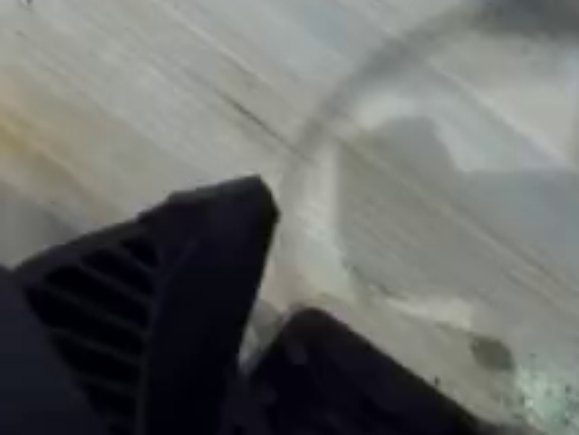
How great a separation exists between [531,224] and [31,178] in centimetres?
18.4

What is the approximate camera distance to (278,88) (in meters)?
0.359

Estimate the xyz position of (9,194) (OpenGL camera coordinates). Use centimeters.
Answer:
(-10.0, 1.0, -39.5)

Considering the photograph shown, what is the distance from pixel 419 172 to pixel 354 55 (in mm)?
48

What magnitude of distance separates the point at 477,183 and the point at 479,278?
0.118ft

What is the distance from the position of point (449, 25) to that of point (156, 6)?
104 millimetres

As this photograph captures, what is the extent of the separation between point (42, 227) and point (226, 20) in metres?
0.107

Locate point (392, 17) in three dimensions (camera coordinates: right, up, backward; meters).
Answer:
(0.035, 0.069, -0.341)

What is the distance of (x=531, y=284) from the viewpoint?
356 mm

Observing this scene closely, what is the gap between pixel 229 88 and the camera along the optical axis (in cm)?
36.3

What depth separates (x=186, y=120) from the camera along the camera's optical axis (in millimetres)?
370

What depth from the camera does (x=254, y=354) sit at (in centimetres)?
38.9

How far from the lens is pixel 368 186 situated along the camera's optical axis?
36.1cm

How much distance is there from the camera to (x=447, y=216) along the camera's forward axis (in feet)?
1.169

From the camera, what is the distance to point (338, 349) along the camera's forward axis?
371 millimetres

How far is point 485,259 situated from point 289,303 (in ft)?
0.246

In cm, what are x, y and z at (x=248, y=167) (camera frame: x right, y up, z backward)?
(-1.4, 1.9, -36.9)

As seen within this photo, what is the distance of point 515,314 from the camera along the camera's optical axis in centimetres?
36.0
